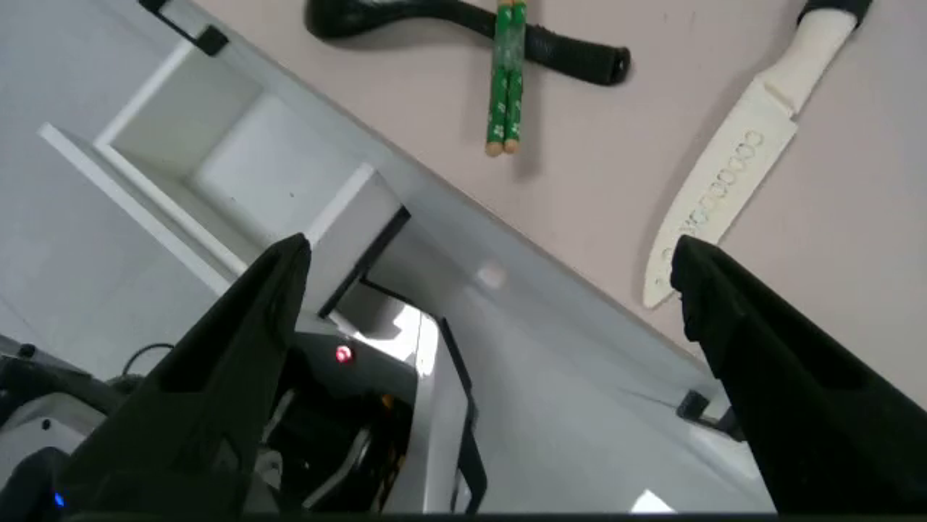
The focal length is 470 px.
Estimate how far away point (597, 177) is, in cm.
22.4
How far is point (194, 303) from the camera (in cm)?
113.3
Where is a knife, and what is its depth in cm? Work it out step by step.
Position in the image: (755, 135)
Edge pixels: (720, 126), (774, 164)
Size in pixels = √((774 − 720)² + (164 − 126)²) = 66 px
Physical size ≈ 2.9 cm
Distance = focal length × physical size ÷ size in pixels = 470 × 2.9 ÷ 66 = 20.7 cm
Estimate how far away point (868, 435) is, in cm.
6.6
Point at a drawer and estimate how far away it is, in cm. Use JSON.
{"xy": [217, 158], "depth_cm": 72.2}
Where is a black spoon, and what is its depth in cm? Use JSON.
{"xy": [555, 45], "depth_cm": 22.6}
